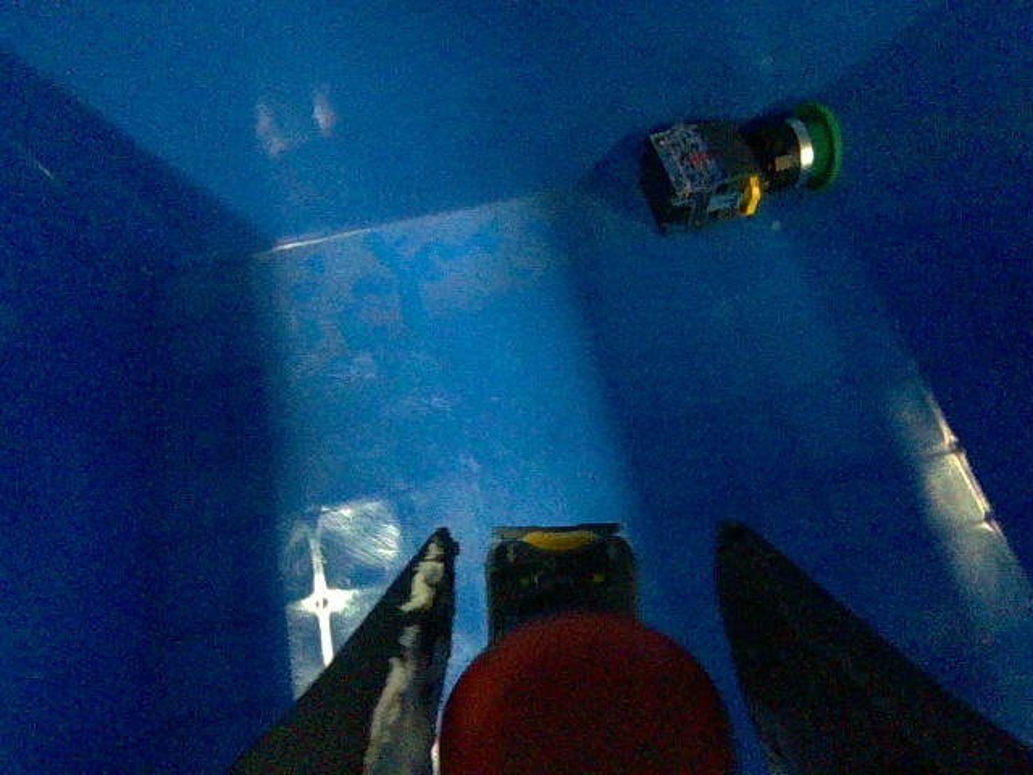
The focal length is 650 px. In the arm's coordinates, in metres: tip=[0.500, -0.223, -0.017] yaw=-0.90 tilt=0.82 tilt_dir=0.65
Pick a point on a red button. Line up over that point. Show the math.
Red button: at (585, 703)
Going straight down, the gripper lands at: (587, 549)
Error right in the picture ~ -0.003 m
Error up in the picture ~ -0.018 m
Picture right, in the arm's axes = (cos(yaw), sin(yaw)) = (cos(-0.90), sin(-0.90)) = (0.622, -0.783)
Picture up, in the arm's axes = (-sin(yaw), cos(yaw)) = (0.783, 0.622)
Move = error right * picture right + error up * picture up = -0.003 * (0.622, -0.783) + (-0.018) * (0.783, 0.622) = (-0.016, -0.009) m
Target = tip + move = (0.500, -0.223) + (-0.016, -0.009) = (0.484, -0.232) m
Distance to move = sqrt((-0.016)**2 + (-0.009)**2) = 0.018 m
Already lined up (within 0.02 m)? 0.018 < 0.02, so yes
